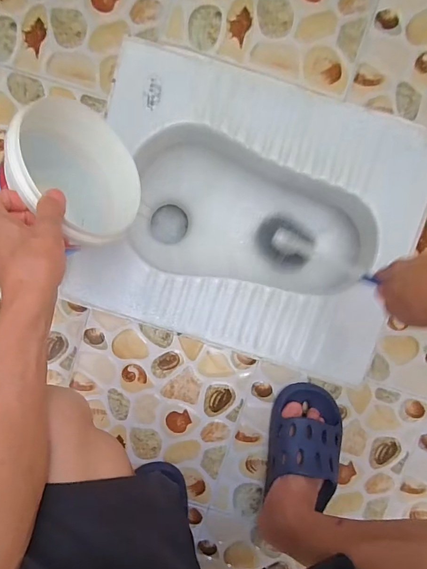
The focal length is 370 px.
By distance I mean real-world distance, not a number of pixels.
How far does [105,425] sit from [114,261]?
0.912ft

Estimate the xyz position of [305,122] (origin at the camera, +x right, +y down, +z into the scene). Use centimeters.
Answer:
(13.7, -24.2, 66.8)

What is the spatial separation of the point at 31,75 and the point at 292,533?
2.610 feet

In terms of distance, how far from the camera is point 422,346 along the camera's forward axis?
0.657 m

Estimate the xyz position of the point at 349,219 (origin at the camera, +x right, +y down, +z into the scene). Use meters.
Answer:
(0.221, -0.097, 0.689)

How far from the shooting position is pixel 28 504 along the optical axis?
0.245 m

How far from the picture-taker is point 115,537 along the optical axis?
1.002 ft

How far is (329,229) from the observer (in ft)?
2.332

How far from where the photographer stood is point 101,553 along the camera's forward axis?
29.6 cm

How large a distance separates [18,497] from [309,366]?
0.508m

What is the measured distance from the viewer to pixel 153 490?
0.346m

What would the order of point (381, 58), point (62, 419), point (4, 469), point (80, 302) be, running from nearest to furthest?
point (4, 469) → point (62, 419) → point (80, 302) → point (381, 58)

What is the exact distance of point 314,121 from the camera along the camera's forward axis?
2.203 ft

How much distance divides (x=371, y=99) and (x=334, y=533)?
0.642 meters

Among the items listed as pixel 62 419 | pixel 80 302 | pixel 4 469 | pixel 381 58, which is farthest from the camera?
pixel 381 58

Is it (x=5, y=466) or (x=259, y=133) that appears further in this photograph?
(x=259, y=133)

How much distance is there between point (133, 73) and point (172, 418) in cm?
55.7

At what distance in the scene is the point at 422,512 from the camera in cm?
63.0

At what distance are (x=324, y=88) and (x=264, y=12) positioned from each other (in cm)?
14.5

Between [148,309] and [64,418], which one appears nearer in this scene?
[64,418]

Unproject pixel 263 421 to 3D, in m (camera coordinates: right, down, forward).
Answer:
(0.084, 0.240, 0.626)

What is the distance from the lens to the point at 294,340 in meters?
0.643
